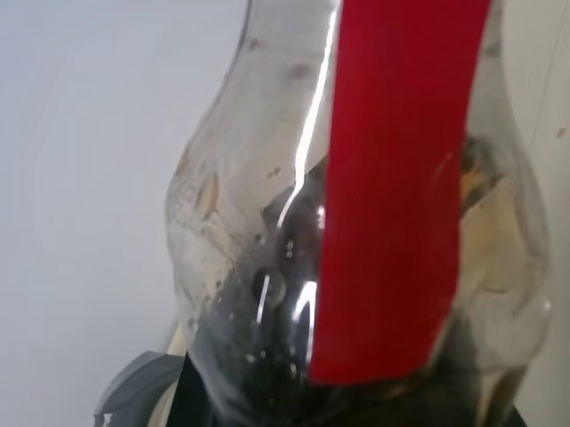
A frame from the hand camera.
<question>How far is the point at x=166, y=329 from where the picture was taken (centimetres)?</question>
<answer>about 49.9 centimetres</answer>
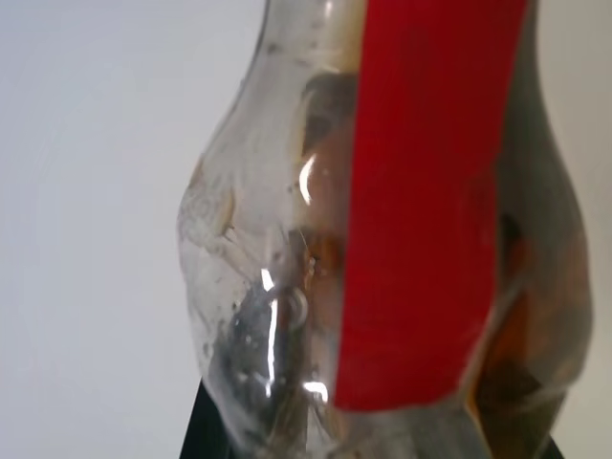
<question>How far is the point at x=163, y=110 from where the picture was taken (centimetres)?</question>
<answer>about 26.7 centimetres</answer>
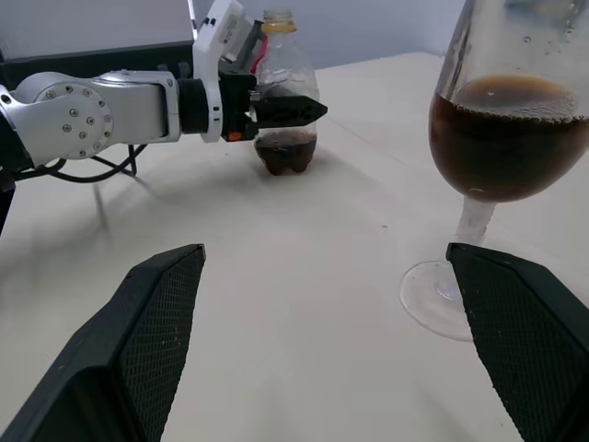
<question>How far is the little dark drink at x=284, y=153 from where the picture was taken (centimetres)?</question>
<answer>about 35.4 centimetres</answer>
